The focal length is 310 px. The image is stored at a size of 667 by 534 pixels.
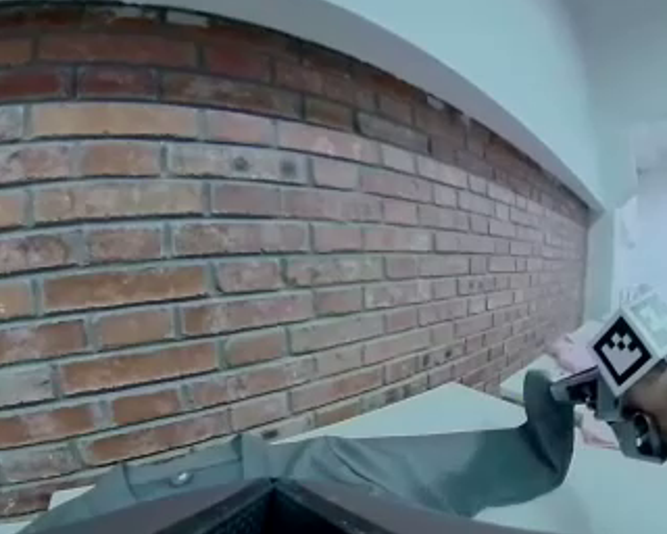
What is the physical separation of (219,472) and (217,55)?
0.633 metres

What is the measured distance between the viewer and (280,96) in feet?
1.711

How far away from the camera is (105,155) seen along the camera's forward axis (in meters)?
0.350

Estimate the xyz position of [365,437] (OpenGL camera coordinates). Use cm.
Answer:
(6.1, -27.0, -46.4)

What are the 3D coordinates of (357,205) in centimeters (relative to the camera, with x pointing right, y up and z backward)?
(4.7, 12.0, -62.8)

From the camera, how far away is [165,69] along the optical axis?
0.400m

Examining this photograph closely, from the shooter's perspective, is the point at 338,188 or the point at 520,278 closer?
the point at 338,188

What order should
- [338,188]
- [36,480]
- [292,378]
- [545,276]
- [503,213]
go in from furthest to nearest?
1. [545,276]
2. [503,213]
3. [338,188]
4. [292,378]
5. [36,480]

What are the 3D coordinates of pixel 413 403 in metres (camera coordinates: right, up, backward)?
(0.168, -0.266, -0.593)

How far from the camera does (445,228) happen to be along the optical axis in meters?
0.822

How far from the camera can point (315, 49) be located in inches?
22.43

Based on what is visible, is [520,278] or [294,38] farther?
[520,278]

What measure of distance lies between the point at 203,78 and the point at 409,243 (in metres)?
0.522

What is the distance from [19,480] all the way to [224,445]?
320 millimetres

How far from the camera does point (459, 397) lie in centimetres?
62.1

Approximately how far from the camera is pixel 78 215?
0.327m

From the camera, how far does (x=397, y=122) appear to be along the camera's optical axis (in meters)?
0.709

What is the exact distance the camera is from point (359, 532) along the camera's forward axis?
0.188 ft

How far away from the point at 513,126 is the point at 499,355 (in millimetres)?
747

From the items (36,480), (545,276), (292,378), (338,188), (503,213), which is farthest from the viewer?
(545,276)

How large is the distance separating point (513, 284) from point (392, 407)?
813mm

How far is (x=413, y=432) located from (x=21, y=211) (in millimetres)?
664

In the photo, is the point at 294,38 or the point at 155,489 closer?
the point at 155,489
